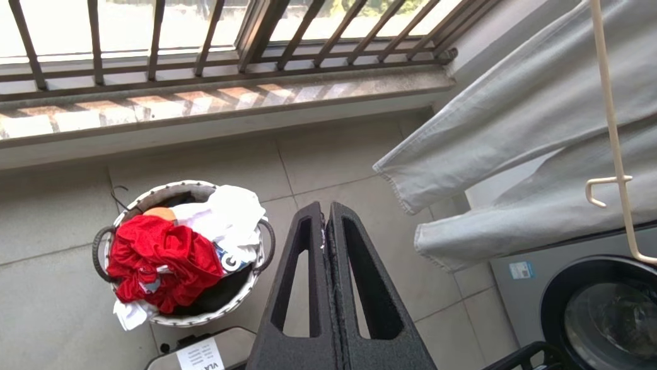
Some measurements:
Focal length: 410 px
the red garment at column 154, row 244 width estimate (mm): 252
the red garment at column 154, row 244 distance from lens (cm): 88.9
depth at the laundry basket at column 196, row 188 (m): 1.091
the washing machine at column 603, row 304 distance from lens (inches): 59.7
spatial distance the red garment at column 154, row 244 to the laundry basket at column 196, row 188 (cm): 25.2
